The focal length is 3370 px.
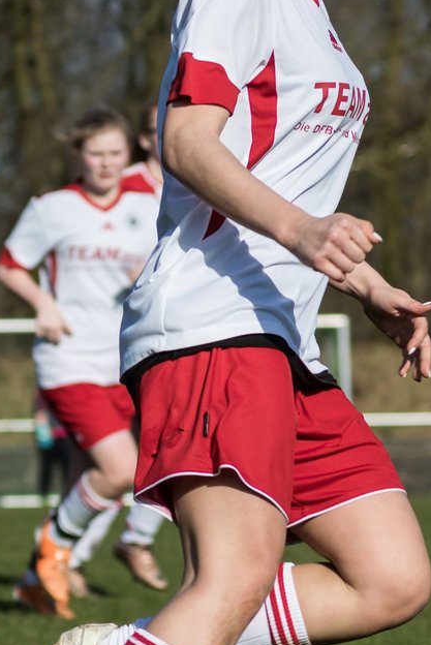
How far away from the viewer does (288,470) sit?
6.02 m

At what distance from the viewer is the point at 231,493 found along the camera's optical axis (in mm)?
5876

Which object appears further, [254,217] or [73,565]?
[73,565]

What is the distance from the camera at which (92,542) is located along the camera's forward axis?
1704cm

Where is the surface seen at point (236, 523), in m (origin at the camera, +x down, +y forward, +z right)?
(0.35, 5.86, 0.04)

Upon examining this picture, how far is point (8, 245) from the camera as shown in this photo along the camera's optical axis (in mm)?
15329

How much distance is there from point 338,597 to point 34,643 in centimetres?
688

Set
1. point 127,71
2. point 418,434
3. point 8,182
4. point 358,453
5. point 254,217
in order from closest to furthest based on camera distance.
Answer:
point 254,217
point 358,453
point 418,434
point 127,71
point 8,182

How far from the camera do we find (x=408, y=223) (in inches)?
2773

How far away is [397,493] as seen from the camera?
6.65 m

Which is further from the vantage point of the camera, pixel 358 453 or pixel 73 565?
pixel 73 565

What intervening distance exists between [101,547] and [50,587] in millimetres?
8045

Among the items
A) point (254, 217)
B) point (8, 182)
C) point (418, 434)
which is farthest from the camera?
point (8, 182)

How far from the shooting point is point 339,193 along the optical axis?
6466 mm

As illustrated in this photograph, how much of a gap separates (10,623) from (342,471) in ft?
27.1

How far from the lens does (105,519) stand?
53.9 feet

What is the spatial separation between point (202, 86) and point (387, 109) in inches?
1527

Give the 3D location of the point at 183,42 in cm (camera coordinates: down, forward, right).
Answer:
(-49, 596, -6)

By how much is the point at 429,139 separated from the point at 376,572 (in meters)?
37.4

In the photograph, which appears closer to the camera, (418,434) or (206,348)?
(206,348)

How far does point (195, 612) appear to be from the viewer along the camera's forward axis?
5.82 metres

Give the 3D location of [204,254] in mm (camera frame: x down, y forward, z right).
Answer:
(-123, 6139, -21)

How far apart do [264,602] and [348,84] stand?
0.99 metres
